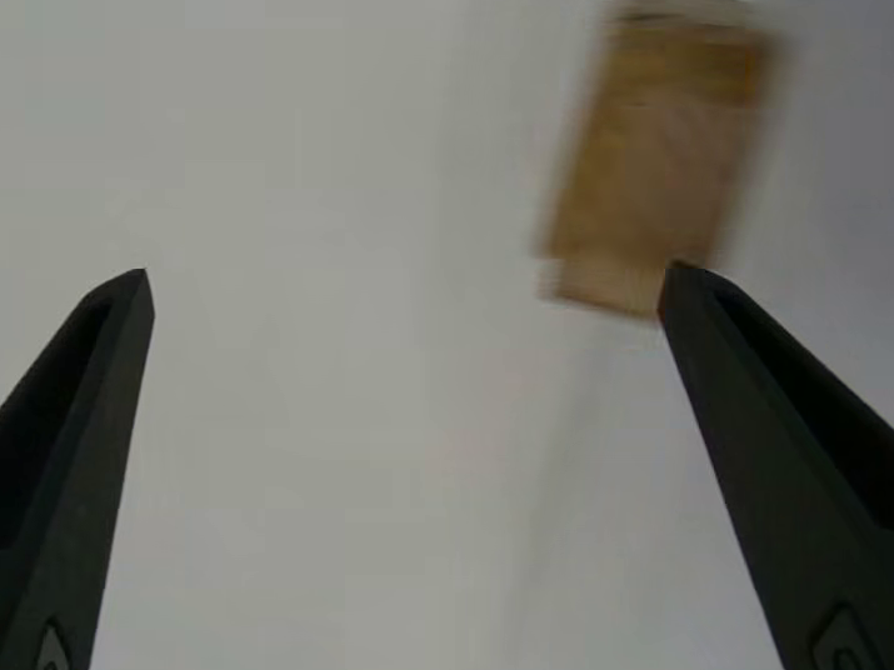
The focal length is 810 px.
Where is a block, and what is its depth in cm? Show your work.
Pixel: (659, 144)
Endpoints: (576, 128), (745, 179)
Span in pixels = √((745 − 576)² + (179 − 128)²) = 177 px
True span ≈ 3.4 cm
Depth = focal length × true span / span in pixels = 810 × 3.4 / 177 = 15.6 cm
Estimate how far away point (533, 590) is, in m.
0.288
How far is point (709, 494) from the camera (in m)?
0.237
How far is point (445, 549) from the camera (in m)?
0.295
